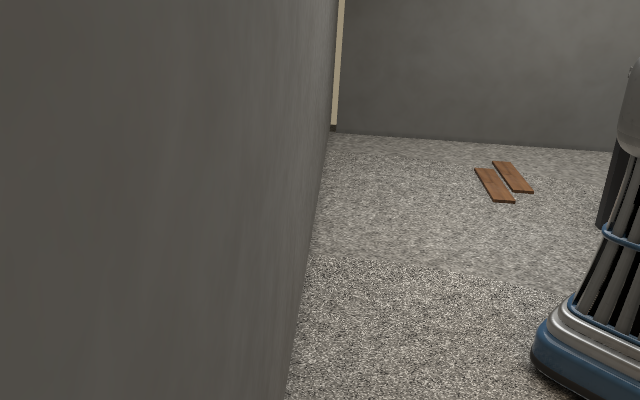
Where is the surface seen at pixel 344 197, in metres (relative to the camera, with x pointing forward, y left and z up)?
(3.073, -0.130, 0.013)

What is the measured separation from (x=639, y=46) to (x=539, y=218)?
1.853 m

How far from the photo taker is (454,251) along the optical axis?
8.329ft

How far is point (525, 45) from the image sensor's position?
3996 millimetres

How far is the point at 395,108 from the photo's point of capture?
13.801ft

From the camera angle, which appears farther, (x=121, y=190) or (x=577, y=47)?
(x=577, y=47)

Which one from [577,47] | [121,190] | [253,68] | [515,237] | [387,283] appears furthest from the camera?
[577,47]

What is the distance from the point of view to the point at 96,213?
26.8cm

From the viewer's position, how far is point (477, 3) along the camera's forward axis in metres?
3.916

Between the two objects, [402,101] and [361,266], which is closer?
[361,266]

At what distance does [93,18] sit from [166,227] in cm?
16.1

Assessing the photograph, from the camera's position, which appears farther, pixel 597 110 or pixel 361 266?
pixel 597 110

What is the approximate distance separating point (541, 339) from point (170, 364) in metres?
1.548

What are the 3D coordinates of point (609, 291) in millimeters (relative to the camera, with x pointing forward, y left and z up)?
(1613, -806, -255)

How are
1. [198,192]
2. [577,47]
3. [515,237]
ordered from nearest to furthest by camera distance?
[198,192], [515,237], [577,47]

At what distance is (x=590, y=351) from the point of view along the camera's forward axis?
1.616 metres

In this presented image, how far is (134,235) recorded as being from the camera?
320mm

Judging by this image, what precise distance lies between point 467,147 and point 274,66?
3457mm

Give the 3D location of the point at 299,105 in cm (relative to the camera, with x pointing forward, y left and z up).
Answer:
(138.5, 4.9, 22.6)

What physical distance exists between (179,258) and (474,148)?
3913mm

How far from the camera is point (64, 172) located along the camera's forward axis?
234mm

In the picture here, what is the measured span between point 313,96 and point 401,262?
850 millimetres

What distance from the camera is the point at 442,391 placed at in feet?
5.486
